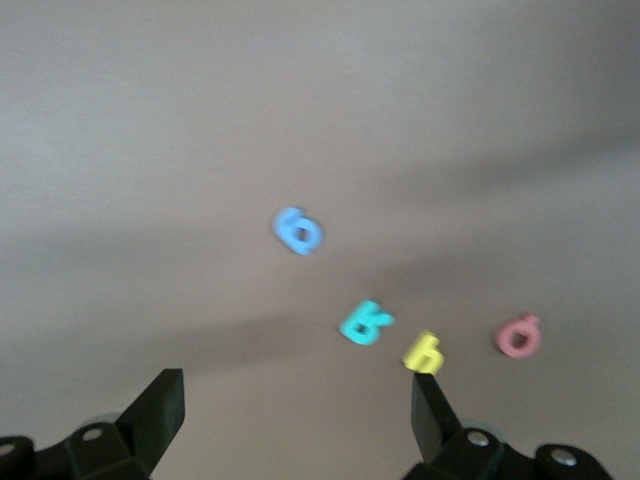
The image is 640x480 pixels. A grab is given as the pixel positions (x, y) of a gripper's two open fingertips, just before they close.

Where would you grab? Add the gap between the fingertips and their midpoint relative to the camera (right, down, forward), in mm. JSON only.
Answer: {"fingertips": [[275, 250], [320, 208]], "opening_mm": 45, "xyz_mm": [-19, -11, 286]}

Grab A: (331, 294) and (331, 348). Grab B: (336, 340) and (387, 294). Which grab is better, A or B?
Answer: B

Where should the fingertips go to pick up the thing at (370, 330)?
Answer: [[366, 292], [367, 346]]

